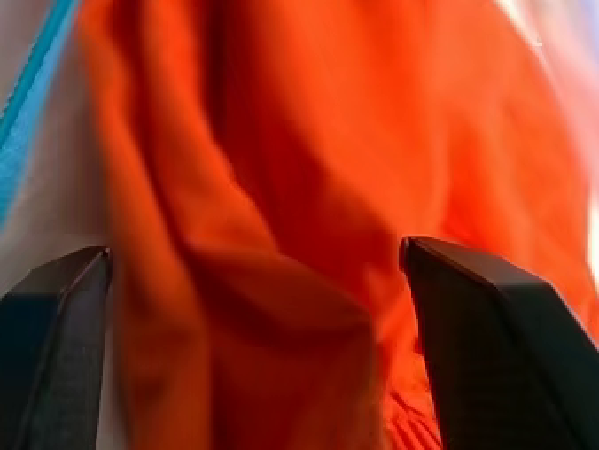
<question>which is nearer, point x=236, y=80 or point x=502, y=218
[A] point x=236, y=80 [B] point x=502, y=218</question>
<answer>A</answer>
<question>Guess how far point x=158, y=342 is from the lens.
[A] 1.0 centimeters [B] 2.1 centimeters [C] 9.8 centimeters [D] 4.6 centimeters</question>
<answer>C</answer>
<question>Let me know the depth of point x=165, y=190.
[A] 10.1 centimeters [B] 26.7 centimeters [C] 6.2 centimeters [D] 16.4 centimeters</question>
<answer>A</answer>
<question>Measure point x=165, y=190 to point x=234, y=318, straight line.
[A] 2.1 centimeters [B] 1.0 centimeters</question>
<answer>A</answer>
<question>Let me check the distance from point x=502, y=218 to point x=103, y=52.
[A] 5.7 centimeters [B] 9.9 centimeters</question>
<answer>B</answer>
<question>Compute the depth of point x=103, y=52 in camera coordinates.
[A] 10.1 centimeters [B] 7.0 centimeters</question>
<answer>A</answer>
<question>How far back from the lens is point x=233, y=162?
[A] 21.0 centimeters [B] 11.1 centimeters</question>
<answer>B</answer>
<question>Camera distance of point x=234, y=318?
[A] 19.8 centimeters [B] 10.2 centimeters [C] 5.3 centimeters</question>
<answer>B</answer>
